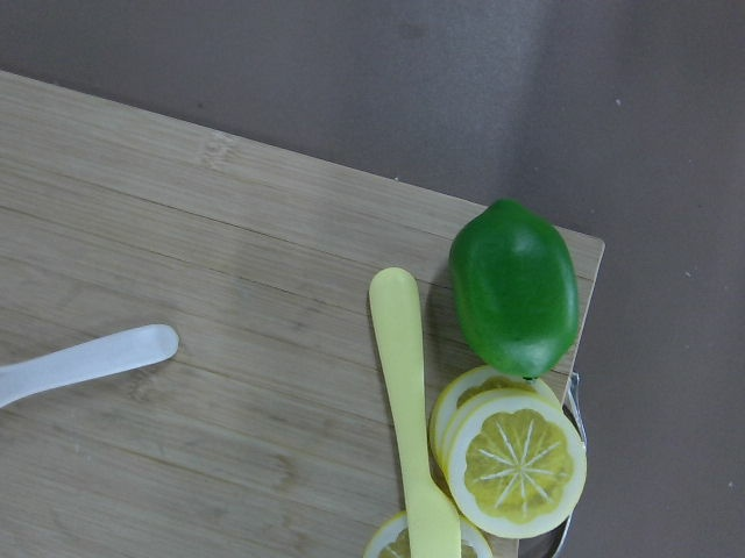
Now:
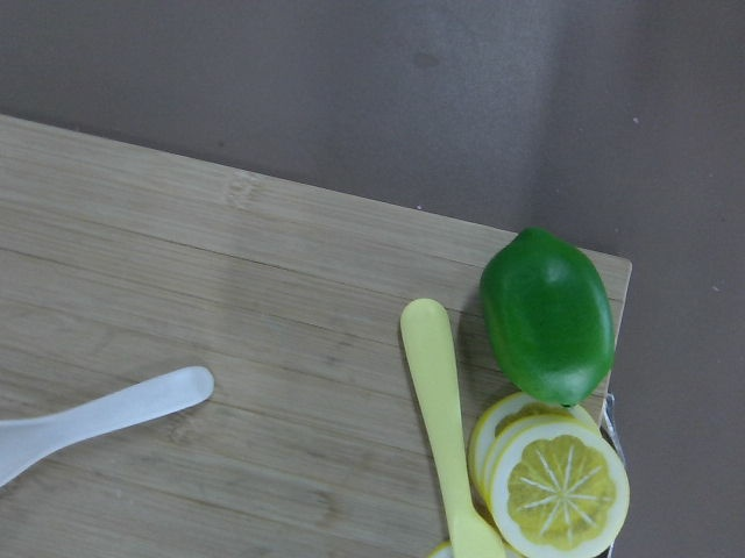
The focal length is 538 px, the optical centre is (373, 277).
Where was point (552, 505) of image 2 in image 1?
[509, 478]
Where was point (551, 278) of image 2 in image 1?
[517, 247]
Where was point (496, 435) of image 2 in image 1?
[458, 406]
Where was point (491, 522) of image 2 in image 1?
[448, 493]
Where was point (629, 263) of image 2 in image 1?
[601, 243]
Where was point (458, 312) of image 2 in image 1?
[428, 283]
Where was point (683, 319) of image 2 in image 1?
[654, 303]
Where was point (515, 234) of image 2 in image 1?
[487, 206]
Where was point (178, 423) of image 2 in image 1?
[140, 381]
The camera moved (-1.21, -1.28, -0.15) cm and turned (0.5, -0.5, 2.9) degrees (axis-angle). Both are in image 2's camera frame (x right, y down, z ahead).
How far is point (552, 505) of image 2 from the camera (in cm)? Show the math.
Same point in image 1: (509, 478)
Lens distortion: small
Without the rotation = (509, 478) rotated by (-0.5, 0.5, -2.9) degrees = (525, 477)
Shift in y = 477 - 505 = -28 px
Pixels from centre = 477 - 277 = 200 px
Depth = (focal length * move down - pixels from centre * move ahead) / shift = (538 * (-1.28) - 200 * (-0.15)) / (-28) = (-688.64 - (-30)) / (-28) = -658.64 / (-28) = 23.5 cm
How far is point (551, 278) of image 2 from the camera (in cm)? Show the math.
Same point in image 1: (517, 247)
Lens distortion: small
Without the rotation = (517, 247) rotated by (-0.5, 0.5, -2.9) degrees = (520, 244)
Shift in y = 244 - 278 = -34 px
Pixels from centre = 244 - 277 = -33 px
Depth = (focal length * move down - pixels from centre * move ahead) / shift = (538 * (-1.28) - (-33) * (-0.15)) / (-34) = (-688.64 - 4.95) / (-34) = -693.59 / (-34) = 20.4 cm
